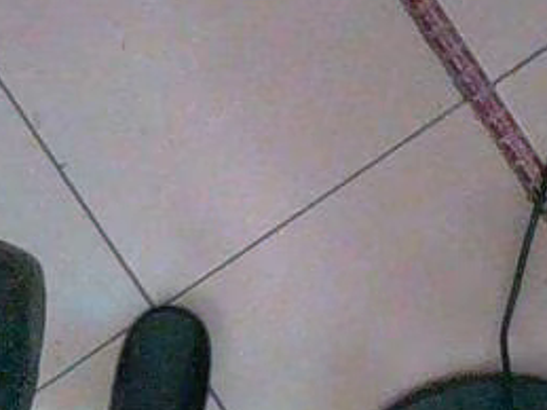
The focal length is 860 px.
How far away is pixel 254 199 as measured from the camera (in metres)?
0.67

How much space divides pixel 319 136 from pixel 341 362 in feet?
0.59

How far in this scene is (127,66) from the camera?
0.66 m

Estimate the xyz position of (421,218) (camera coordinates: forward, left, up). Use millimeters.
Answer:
(682, -117, -11)

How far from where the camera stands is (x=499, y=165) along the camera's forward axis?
2.266ft

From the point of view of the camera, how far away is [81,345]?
65.9 centimetres

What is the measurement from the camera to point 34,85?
0.66 metres

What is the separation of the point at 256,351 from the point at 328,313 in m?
0.07

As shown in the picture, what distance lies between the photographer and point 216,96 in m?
0.67

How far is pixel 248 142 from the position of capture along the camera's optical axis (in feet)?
2.21

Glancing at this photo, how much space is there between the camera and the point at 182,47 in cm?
66.9

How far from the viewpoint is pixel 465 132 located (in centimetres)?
68.9

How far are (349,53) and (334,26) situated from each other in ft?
0.08

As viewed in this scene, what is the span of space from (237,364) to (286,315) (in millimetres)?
55

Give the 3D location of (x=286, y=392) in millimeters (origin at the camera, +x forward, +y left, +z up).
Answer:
(673, -10, -149)

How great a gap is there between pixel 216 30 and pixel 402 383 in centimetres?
31.6

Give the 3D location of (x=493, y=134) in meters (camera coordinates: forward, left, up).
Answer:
(0.690, -0.176, 0.057)

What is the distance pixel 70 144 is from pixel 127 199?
0.06 m
